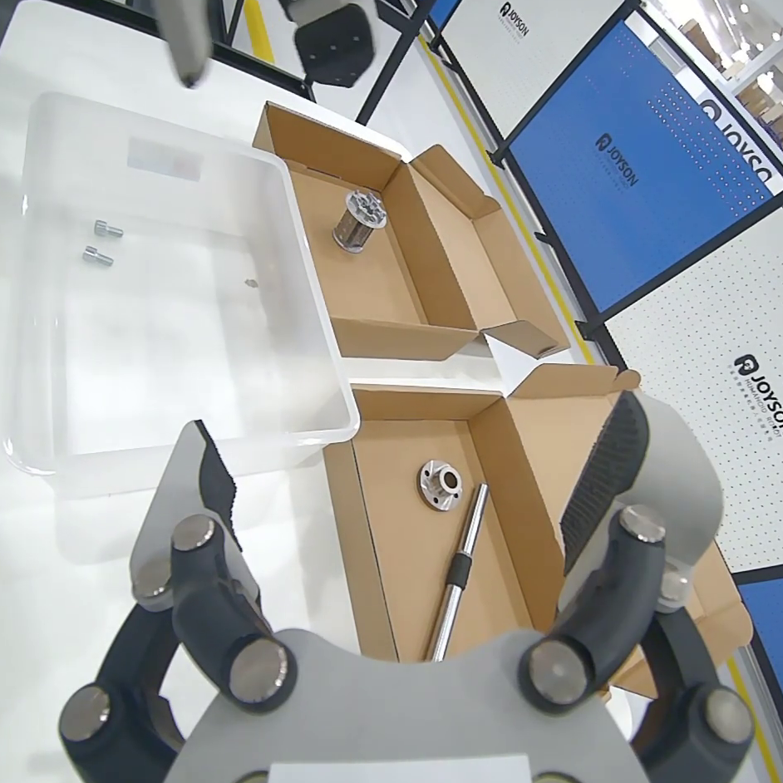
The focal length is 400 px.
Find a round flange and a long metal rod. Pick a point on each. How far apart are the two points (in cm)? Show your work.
Round flange: at (440, 481), depth ≈ 41.2 cm
Long metal rod: at (461, 561), depth ≈ 37.7 cm
Gap in the image plane ≈ 6.8 cm
Depth gap = 41.2 − 37.7 = 3.5 cm
Distance = √(gap in the image plane² + depth gap²) = √(6.8² + 3.5²) = 7.6 cm
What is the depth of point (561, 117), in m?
2.355
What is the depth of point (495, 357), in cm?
62.3
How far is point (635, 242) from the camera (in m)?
2.137
